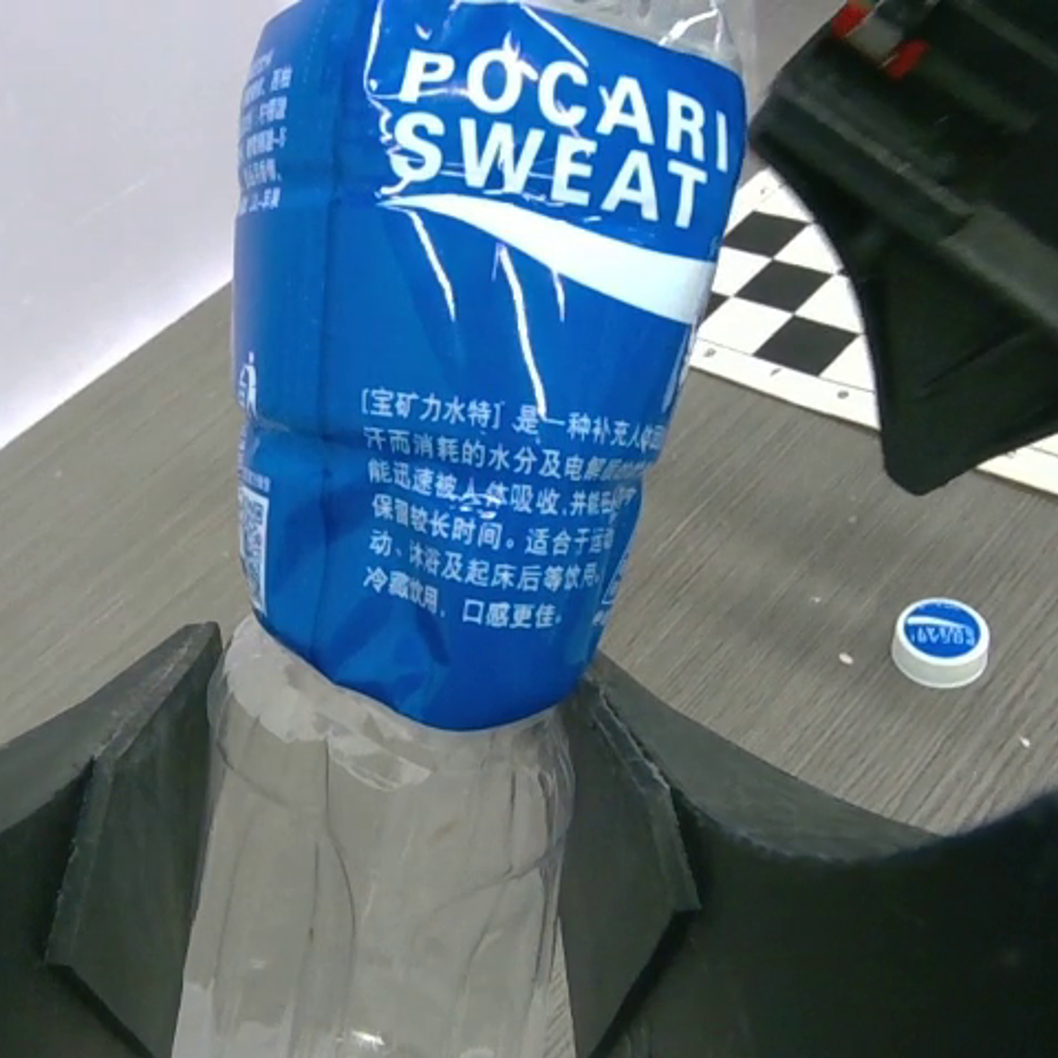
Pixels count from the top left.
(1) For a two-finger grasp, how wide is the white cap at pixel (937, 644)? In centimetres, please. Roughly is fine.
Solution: 3 cm wide.
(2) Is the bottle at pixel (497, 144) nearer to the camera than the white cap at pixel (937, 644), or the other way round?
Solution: The bottle, it seems.
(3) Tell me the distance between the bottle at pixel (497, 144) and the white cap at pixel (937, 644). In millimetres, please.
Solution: Roughly 326 mm in a straight line.
